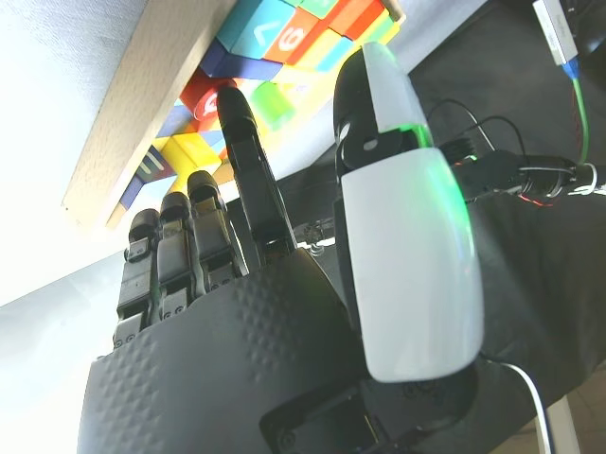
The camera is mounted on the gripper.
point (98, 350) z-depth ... 33.5 cm
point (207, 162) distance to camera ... 21.1 cm
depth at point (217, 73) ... 14.2 cm
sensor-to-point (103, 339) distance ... 34.1 cm
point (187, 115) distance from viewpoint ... 20.0 cm
